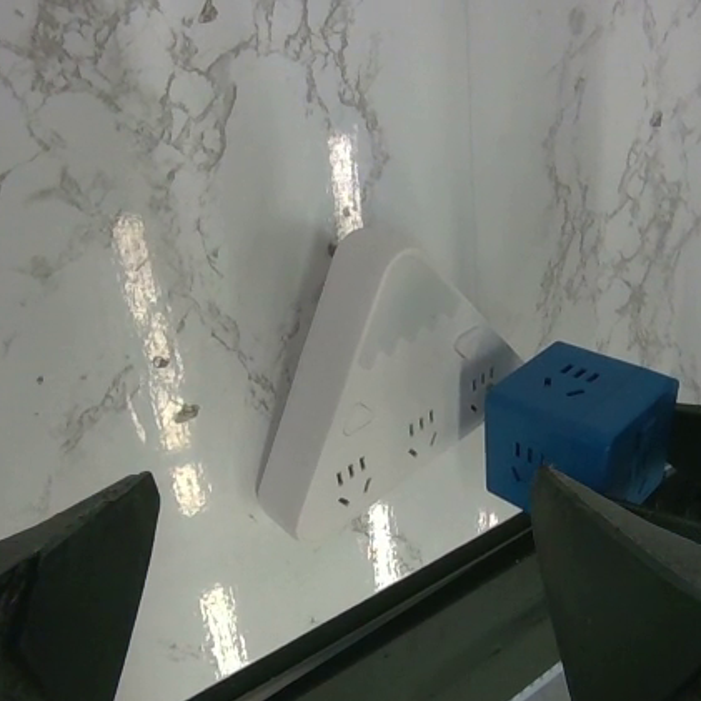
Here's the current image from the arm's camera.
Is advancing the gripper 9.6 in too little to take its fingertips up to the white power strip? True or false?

false

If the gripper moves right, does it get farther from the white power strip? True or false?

false

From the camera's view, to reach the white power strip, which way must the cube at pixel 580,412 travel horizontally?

left

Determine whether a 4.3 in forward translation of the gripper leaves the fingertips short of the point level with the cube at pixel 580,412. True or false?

false

